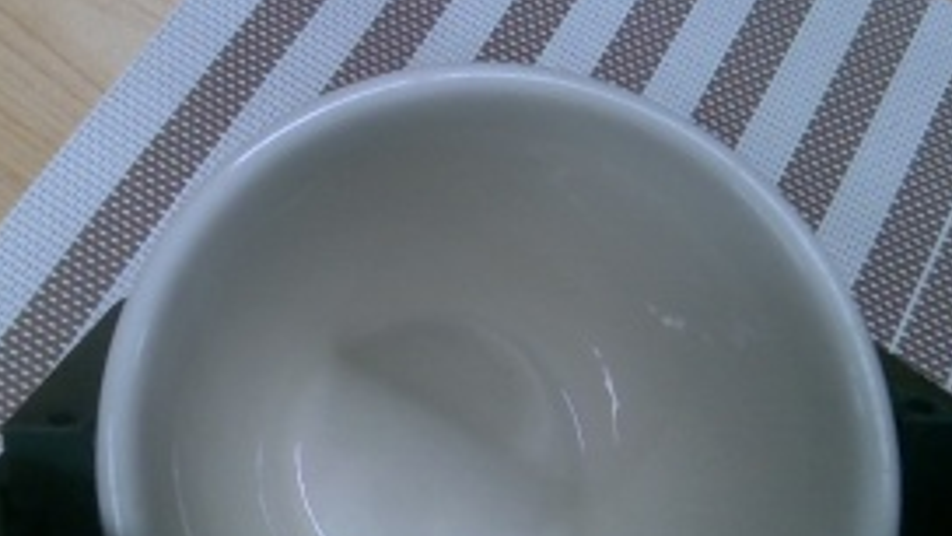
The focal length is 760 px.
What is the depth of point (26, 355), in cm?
14.3
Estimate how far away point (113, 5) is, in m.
0.162
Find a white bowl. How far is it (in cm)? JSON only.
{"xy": [498, 450], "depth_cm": 9.9}
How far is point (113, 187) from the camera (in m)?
0.152
